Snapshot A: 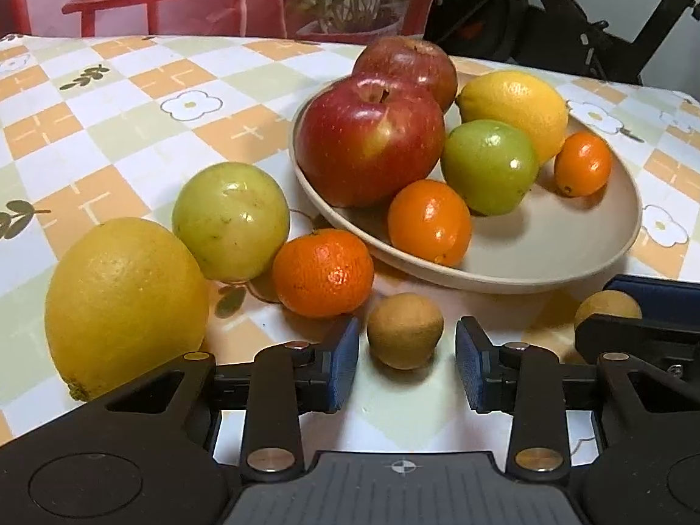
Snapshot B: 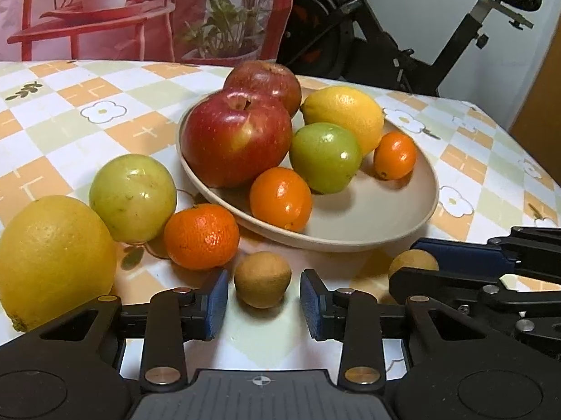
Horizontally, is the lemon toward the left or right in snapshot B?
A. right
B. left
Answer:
B. left
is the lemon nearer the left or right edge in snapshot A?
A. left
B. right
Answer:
A. left
